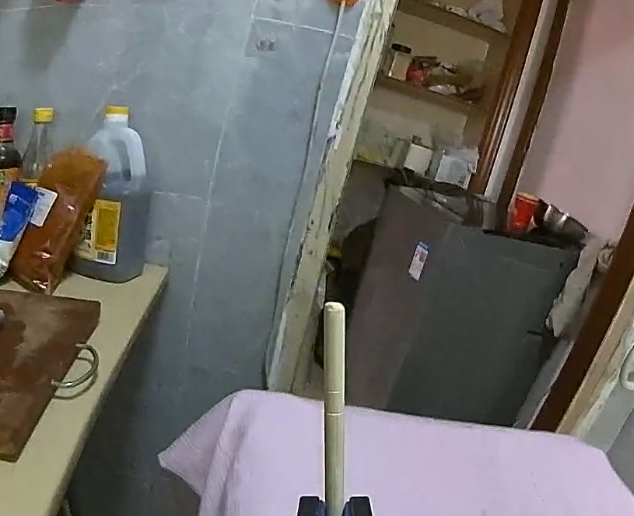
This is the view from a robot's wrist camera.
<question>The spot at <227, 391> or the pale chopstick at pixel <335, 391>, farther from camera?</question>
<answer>The spot at <227, 391></answer>
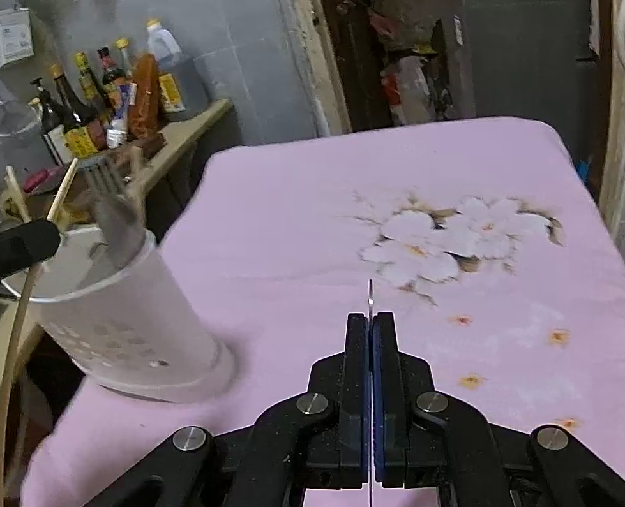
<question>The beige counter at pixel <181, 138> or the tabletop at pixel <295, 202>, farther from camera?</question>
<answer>The beige counter</answer>
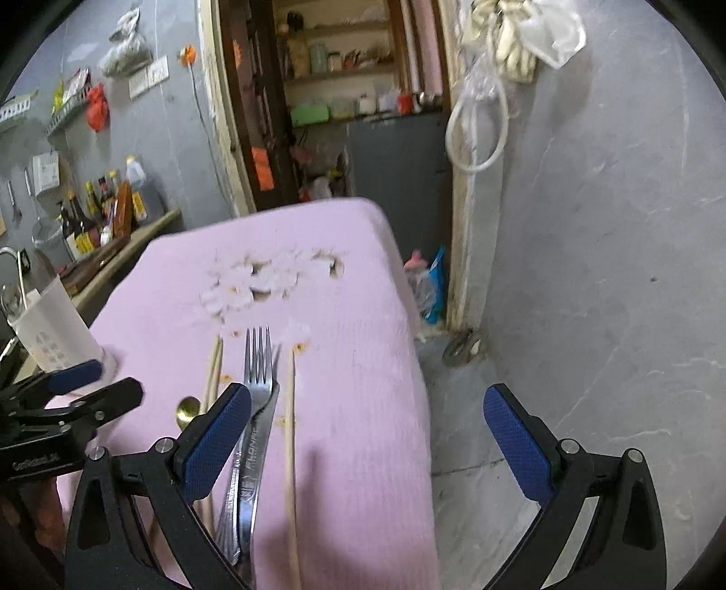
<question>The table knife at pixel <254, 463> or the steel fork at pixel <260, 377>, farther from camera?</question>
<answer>The steel fork</answer>
